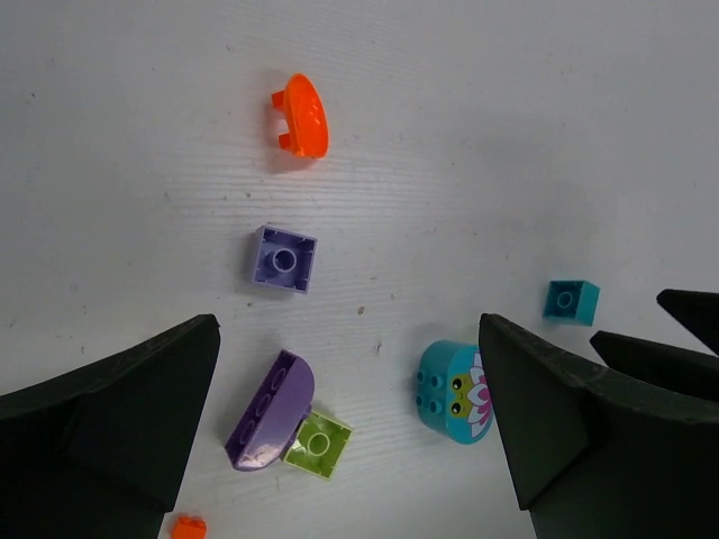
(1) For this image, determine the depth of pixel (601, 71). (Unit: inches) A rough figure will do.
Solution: ~15 inches
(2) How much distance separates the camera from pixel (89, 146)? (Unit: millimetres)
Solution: ~218 millimetres
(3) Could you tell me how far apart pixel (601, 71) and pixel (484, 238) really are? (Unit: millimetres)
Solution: ~208 millimetres
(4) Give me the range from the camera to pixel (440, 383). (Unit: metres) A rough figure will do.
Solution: ~0.27 metres
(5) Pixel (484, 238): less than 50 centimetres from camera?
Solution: yes
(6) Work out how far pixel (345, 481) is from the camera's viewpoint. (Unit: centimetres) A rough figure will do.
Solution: ~27 centimetres
